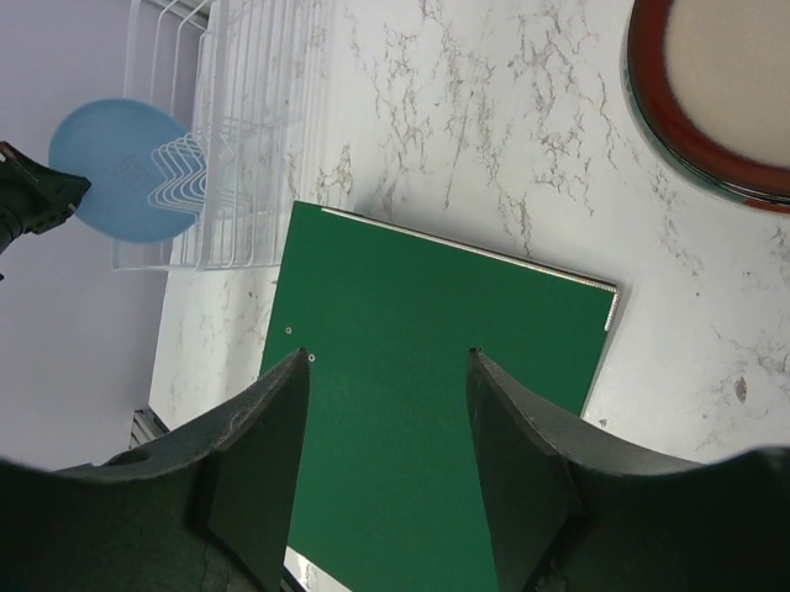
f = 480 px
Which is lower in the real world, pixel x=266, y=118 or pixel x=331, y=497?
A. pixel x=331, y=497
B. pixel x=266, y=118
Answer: B
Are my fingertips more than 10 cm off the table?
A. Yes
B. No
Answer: A
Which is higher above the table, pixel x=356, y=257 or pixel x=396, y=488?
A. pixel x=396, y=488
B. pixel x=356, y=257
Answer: B
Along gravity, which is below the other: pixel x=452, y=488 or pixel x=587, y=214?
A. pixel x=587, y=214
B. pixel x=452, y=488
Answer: A
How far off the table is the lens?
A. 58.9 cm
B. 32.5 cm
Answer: B
